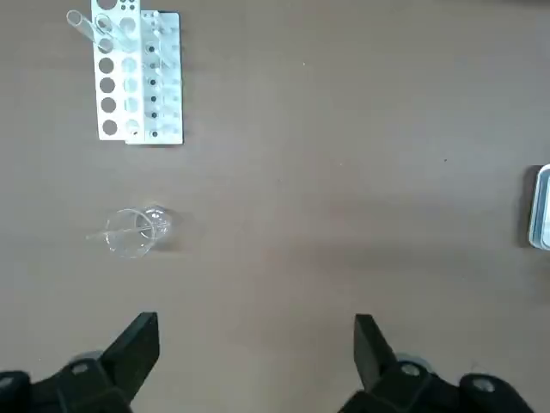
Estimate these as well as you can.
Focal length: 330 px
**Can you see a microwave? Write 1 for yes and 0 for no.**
0

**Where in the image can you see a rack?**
(137, 76)

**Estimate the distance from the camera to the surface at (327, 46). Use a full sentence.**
The camera sees the surface at (327, 46) at a depth of 22.6 inches.

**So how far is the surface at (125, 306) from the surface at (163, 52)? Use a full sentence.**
The estimated distance from the surface at (163, 52) to the surface at (125, 306) is 18.3 inches.

